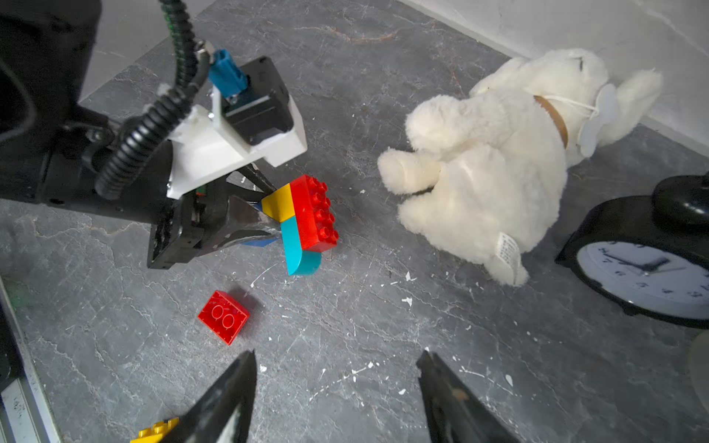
If the end effector travels 21 centimeters straight along where it's pointed, does it stop short of the white plush toy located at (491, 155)? Answer: No.
If the end effector travels 34 centimeters straight along where it's pointed, does it stop short of the yellow brick located at (277, 205)? Answer: No.
If the end effector travels 4.6 centimeters straight along where it's pointed, does it stop short of the black alarm clock? Answer: Yes.
Does the white plush toy appear on the right-hand side relative to the gripper? Answer: Yes.
Looking at the image, how far left or right of the fingertips is the black alarm clock? (Unit: cm) Round it. Tell me briefly. Answer: Looks like 23 centimeters right.
How far left or right of the fingertips is the yellow brick located at (277, 205)? (Unit: cm) Round it. Reply in plain English. Answer: 6 centimeters left to line up with the yellow brick located at (277, 205).
